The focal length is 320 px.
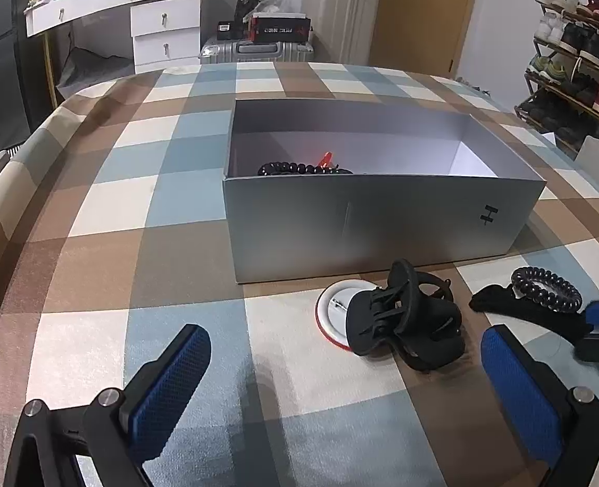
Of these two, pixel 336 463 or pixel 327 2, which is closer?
pixel 336 463

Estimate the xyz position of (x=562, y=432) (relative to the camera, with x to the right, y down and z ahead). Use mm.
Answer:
(61, 47, 47)

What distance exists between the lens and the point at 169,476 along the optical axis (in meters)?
0.096

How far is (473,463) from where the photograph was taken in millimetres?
100

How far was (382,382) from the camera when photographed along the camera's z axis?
5.19 inches

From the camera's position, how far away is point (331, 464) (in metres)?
0.105

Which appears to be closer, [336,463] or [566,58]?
[336,463]

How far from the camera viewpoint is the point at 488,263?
0.188 meters

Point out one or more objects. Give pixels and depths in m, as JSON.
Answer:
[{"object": "round red-rimmed badge", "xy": [337, 315], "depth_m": 0.157}, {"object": "open grey box", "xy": [381, 221], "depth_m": 0.151}]

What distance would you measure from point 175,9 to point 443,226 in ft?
5.043

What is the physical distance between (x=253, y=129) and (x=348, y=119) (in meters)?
0.066

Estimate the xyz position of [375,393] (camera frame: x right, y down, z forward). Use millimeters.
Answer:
(32, 67, 128)

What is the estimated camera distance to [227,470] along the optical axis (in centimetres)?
10.1

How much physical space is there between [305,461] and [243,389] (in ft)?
0.134

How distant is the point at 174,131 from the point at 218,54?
41.26 inches

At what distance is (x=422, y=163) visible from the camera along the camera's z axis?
244 millimetres

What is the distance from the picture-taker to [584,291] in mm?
169

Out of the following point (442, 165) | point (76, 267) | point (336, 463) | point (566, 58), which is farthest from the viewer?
point (566, 58)
